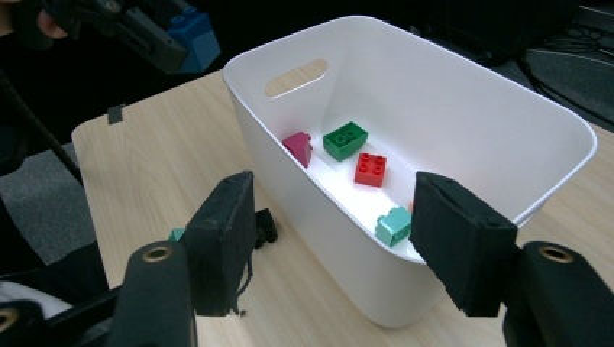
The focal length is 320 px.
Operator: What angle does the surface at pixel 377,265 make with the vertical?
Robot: 3°
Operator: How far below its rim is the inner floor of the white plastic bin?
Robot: 14.2 centimeters
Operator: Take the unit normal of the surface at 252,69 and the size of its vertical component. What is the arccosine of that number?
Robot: 87°
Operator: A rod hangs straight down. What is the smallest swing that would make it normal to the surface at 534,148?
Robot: 84°
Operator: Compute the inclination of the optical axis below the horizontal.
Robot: 49°
